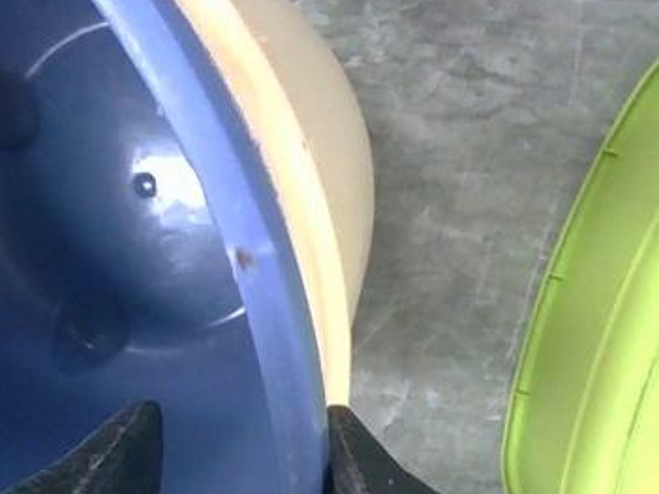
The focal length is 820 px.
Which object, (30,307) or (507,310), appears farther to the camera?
(507,310)

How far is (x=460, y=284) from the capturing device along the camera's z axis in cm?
39.9

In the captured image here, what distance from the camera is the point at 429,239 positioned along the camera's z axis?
0.398m

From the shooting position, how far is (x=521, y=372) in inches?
15.68

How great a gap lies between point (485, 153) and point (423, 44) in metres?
0.058

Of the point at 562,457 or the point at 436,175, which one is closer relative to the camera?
the point at 562,457

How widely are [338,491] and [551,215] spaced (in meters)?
0.311

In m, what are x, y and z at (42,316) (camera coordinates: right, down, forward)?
(-0.098, 0.024, 0.270)

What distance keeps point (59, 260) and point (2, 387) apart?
0.047 m

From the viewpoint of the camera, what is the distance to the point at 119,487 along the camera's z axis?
10.8 centimetres

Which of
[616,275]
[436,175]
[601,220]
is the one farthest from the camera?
[436,175]

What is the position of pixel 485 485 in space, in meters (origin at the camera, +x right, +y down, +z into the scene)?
(0.078, 0.121, 0.411)

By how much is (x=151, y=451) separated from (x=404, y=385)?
286mm

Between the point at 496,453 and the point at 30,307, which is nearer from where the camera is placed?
the point at 30,307

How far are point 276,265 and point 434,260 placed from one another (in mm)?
299

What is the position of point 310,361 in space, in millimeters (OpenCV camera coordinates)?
(-3, 16, 110)

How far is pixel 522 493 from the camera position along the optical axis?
0.390 m

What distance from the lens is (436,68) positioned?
0.388 meters

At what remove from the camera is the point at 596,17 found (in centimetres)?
37.7

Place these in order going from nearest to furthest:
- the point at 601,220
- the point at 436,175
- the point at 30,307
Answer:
the point at 30,307 → the point at 601,220 → the point at 436,175

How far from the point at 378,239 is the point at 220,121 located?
300 mm

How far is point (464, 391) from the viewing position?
405mm

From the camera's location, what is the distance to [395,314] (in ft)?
1.328
